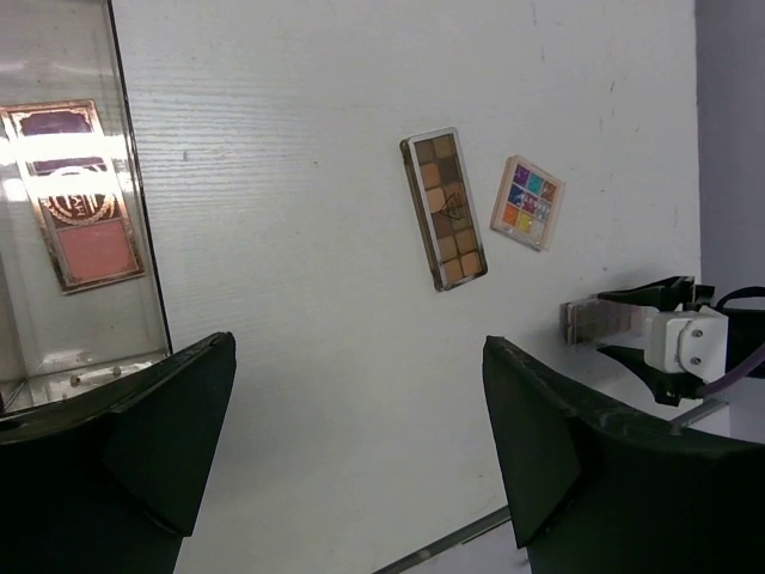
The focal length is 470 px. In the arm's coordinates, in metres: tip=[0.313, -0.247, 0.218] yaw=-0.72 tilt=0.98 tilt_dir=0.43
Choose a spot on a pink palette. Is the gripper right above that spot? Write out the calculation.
Pink palette: pixel (78, 197)
Going straight down, the gripper lands at: (218, 310)
Gap right in the image ~ -0.081 m
Gap up in the image ~ 0.070 m
Image right, in the arm's axes = (cos(yaw), sin(yaw)) = (cos(-0.72), sin(-0.72)) = (0.752, -0.659)
Image up, in the arm's axes = (-sin(yaw), cos(yaw)) = (0.659, 0.752)
Move = gap right * image right + gap up * image up = -0.081 * (0.752, -0.659) + 0.070 * (0.659, 0.752) = (-0.015, 0.106) m
Target = tip + move = (0.313, -0.247) + (-0.015, 0.106) = (0.298, -0.141) m
Distance to move = sqrt((-0.015)**2 + 0.106**2) = 0.107 m
Lined up (within 0.02 m)? 0.107 >= 0.02, so no
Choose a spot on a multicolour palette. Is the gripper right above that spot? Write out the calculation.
Multicolour palette: pixel (527, 202)
Going straight down, the gripper lands at: (218, 310)
Gap right in the image ~ 0.277 m
Gap up in the image ~ 0.094 m
Image right, in the arm's axes = (cos(yaw), sin(yaw)) = (cos(-0.72), sin(-0.72)) = (0.752, -0.659)
Image up, in the arm's axes = (-sin(yaw), cos(yaw)) = (0.659, 0.752)
Move = gap right * image right + gap up * image up = 0.277 * (0.752, -0.659) + 0.094 * (0.659, 0.752) = (0.270, -0.112) m
Target = tip + move = (0.313, -0.247) + (0.270, -0.112) = (0.583, -0.359) m
Distance to move = sqrt(0.270**2 + (-0.112)**2) = 0.292 m
Lined up (within 0.02 m)? 0.292 >= 0.02, so no
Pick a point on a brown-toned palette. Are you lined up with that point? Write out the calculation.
Brown-toned palette: pixel (445, 209)
Going straight down, the gripper lands at: (218, 310)
Gap right in the image ~ 0.184 m
Gap up in the image ~ 0.080 m
Image right, in the arm's axes = (cos(yaw), sin(yaw)) = (cos(-0.72), sin(-0.72)) = (0.752, -0.659)
Image up, in the arm's axes = (-sin(yaw), cos(yaw)) = (0.659, 0.752)
Move = gap right * image right + gap up * image up = 0.184 * (0.752, -0.659) + 0.080 * (0.659, 0.752) = (0.191, -0.061) m
Target = tip + move = (0.313, -0.247) + (0.191, -0.061) = (0.504, -0.308) m
Distance to move = sqrt(0.191**2 + (-0.061)**2) = 0.201 m
Lined up (within 0.02 m)? 0.201 >= 0.02, so no
